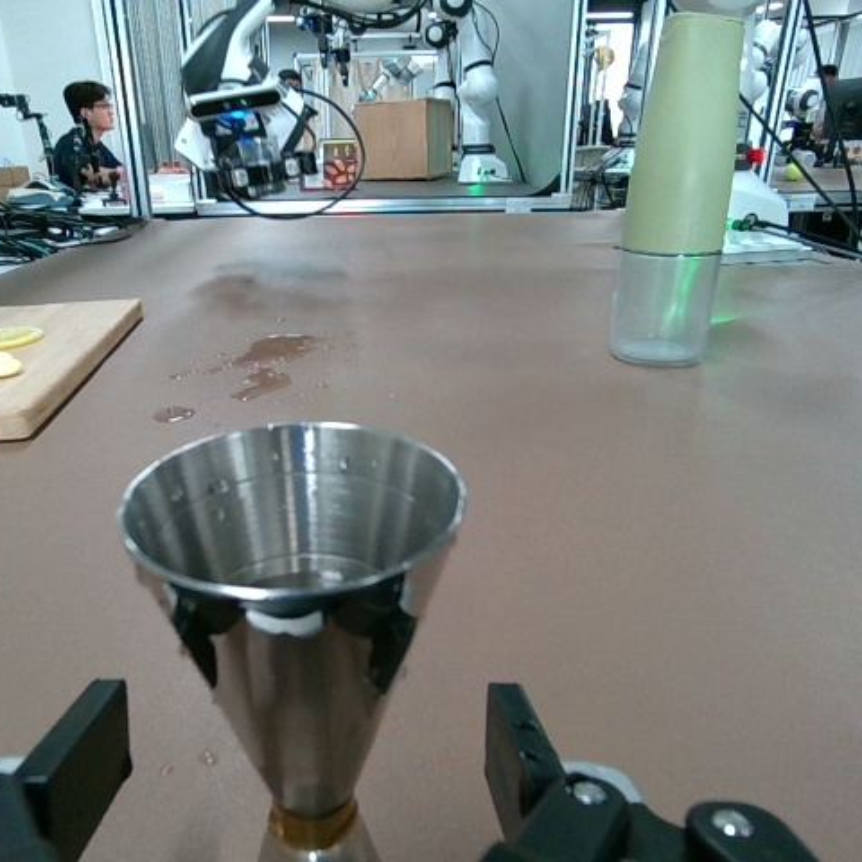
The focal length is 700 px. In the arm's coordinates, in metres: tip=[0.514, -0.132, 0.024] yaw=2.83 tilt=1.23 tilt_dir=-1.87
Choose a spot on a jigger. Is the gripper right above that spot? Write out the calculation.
Jigger: pixel (291, 557)
Spot straight below the gripper: (320, 814)
Gap right in the picture ≈ 0.003 m
Gap up in the picture ≈ -0.028 m (as if seen from straight overhead; perspective puts the point's pixel above the landing spot)
Picture right, in the arm's axes = (cos(yaw), sin(yaw)) = (cos(2.83), sin(2.83)) = (-0.952, 0.307)
Picture up, in the arm's axes = (-sin(yaw), cos(yaw)) = (-0.307, -0.952)
Move = gap right * picture right + gap up * picture up = 0.003 * (-0.952, 0.307) + (-0.028) * (-0.307, -0.952) = (0.006, 0.028) m
Goal = tip + move = (0.514, -0.132) + (0.006, 0.028) = (0.520, -0.104) m
Distance to move = sqrt(0.006^2 + 0.028^2) = 0.029 m
Lined up (within 0.02 m)? 0.029 >= 0.02, so no
